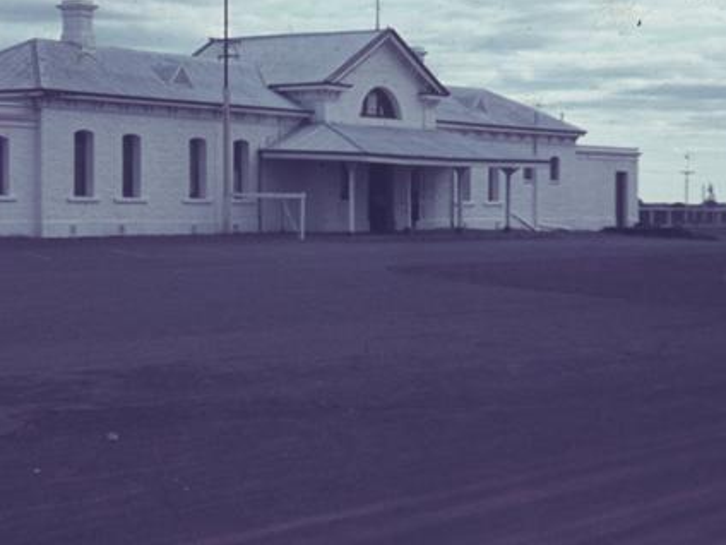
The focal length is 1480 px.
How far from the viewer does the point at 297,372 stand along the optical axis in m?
15.4

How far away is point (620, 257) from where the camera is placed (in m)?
38.0

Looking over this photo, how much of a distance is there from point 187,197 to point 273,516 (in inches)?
1445

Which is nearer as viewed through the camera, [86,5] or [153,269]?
[153,269]

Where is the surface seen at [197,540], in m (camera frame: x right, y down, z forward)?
(-0.90, 1.46, 8.12)

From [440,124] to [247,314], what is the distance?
122ft

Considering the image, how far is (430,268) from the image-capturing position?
31563mm

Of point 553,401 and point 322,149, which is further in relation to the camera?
point 322,149

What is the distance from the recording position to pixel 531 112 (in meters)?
64.5

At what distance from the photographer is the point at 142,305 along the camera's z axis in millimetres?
21577

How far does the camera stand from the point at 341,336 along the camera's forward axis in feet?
61.4

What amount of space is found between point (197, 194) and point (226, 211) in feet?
3.44

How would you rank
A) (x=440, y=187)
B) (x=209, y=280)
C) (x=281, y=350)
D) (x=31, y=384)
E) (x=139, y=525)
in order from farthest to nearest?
(x=440, y=187), (x=209, y=280), (x=281, y=350), (x=31, y=384), (x=139, y=525)

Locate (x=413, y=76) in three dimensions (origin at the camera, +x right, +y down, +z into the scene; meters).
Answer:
(1.84, -7.14, 54.00)

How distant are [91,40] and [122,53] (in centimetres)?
104

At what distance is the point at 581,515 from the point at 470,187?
4941 centimetres

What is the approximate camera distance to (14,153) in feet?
131

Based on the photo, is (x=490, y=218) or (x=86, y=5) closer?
(x=86, y=5)

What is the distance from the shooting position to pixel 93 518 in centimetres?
862

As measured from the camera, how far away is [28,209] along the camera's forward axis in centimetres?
4027

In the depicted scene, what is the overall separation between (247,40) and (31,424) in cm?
4429

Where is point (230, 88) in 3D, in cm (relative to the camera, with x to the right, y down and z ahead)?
(-434, -602, 4824)

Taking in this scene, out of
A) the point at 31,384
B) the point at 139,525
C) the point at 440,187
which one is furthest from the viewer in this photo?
the point at 440,187
